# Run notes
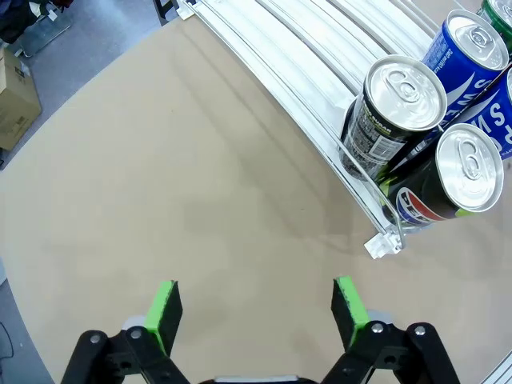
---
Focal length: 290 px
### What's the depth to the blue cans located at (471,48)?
It's 0.125 meters away.

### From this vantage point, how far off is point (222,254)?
Around 0.263 meters.

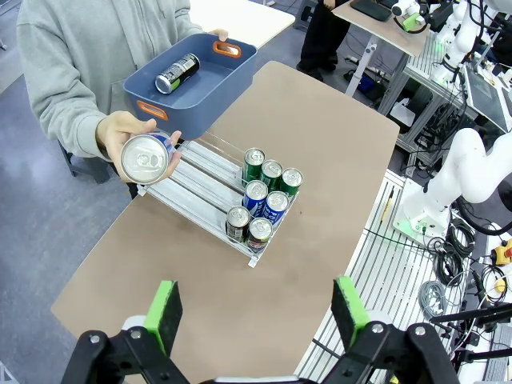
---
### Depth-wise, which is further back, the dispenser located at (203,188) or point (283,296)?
That would be the dispenser located at (203,188).

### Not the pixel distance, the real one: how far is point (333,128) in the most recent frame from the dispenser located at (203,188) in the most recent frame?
Approximately 0.499 meters.

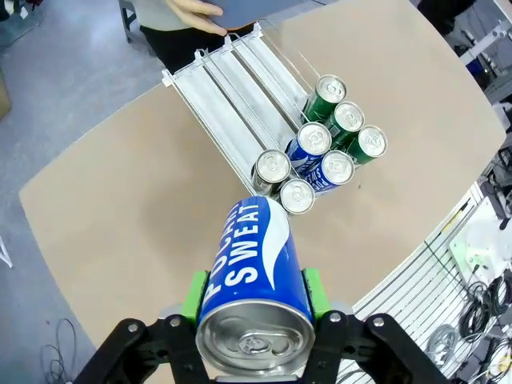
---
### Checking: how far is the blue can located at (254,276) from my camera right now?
0.112 meters, roughly.

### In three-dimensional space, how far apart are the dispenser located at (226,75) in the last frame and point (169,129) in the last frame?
Roughly 0.158 meters in a straight line.

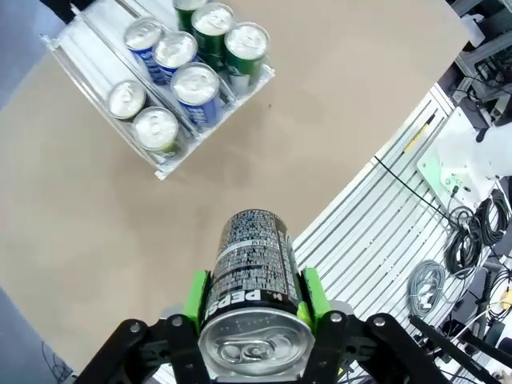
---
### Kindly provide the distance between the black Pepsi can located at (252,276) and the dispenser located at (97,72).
Approximately 0.478 meters.

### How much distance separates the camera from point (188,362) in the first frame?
0.247 meters or so.

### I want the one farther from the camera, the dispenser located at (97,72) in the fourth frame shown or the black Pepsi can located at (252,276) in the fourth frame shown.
The dispenser is further.

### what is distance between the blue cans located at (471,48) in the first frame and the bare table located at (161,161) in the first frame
roughly 0.289 meters

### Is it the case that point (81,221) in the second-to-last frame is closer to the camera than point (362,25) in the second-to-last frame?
Yes

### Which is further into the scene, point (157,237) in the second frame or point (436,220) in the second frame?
Point (436,220) in the second frame.

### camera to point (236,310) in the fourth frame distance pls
Roughly 0.099 meters from the viewpoint.

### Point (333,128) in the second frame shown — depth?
Close to 0.967 meters.

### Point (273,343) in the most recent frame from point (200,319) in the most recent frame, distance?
roughly 0.032 meters

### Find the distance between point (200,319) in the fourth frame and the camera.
About 0.110 meters from the camera.

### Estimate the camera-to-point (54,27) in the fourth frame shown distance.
Approximately 1.205 meters.

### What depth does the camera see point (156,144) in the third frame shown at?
Its depth is about 0.532 meters.

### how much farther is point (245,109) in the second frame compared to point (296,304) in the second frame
Around 0.279 meters deeper.

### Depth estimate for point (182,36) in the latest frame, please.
About 0.300 meters.

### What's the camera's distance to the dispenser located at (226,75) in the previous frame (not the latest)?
Its depth is about 0.559 meters.

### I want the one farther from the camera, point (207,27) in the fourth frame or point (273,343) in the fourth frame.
That's point (207,27) in the fourth frame.

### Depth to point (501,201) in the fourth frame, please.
Roughly 0.655 meters from the viewpoint.

